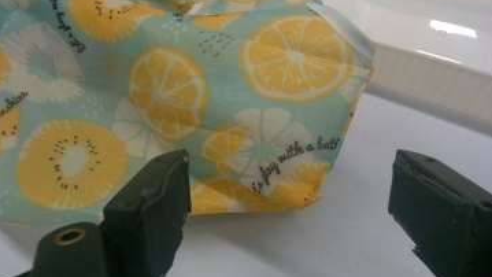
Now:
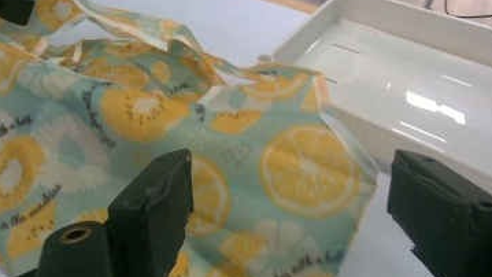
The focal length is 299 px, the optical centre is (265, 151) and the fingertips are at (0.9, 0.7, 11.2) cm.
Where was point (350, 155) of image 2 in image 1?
[342, 37]
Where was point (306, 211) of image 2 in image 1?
[293, 97]
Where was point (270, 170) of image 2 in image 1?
[253, 61]
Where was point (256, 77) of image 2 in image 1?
out of view
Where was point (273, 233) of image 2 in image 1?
[257, 121]
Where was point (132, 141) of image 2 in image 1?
[102, 41]
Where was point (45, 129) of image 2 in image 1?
[12, 39]
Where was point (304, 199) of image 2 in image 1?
[291, 87]
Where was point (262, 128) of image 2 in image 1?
[243, 21]
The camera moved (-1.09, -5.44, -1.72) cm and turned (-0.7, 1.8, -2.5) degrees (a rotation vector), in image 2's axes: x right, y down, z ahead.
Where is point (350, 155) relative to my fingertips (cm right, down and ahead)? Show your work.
In image 1: (342, 37)
Lens distortion: small
With the camera's turn undone = (342, 37) rotated by (0.7, -1.8, 2.5) degrees = (337, 37)
Disparity in y = 37 - 155 = -118 px
Pixels from centre = 37 - 151 = -114 px
Depth = (focal length * move down - pixels from centre * move ahead) / disparity = (299 * (-5.44) - (-114) * (-1.72)) / (-118) = (-1626.56 - 196.08) / (-118) = -1822.64 / (-118) = 15.4 cm
Right of the camera = (x - centre x) * depth / focal length = (350 - 265) * 15.4 / 299 = 4.4 cm
Down from the camera = (y - centre y) * depth / focal length = (155 - 151) * 15.4 / 299 = 0.2 cm
Offset = (right, down, depth) - fingertips = (4.4, 0.2, 15.4) - (0.9, 0.7, 11.2) = (3.5, -0.5, 4.2) cm
Between the fingers? no
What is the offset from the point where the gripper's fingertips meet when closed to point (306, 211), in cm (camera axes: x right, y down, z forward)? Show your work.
In image 1: (293, 97)
Lens distortion: small
With the camera's turn undone = (293, 97) rotated by (0.7, -1.8, 2.5) degrees = (286, 94)
Disparity in y = 94 - 211 = -117 px
Pixels from centre = 94 - 151 = -57 px
Depth = (focal length * move down - pixels from centre * move ahead) / disparity = (299 * (-5.44) - (-57) * (-1.72)) / (-117) = (-1626.56 - 98.04) / (-117) = -1724.6 / (-117) = 14.7 cm
Right of the camera = (x - centre x) * depth / focal length = (306 - 265) * 14.7 / 299 = 2.0 cm
Down from the camera = (y - centre y) * depth / focal length = (211 - 151) * 14.7 / 299 = 2.9 cm
Offset = (right, down, depth) - fingertips = (2.0, 2.9, 14.7) - (0.9, 0.7, 11.2) = (1.1, 2.2, 3.5) cm
Between the fingers? no
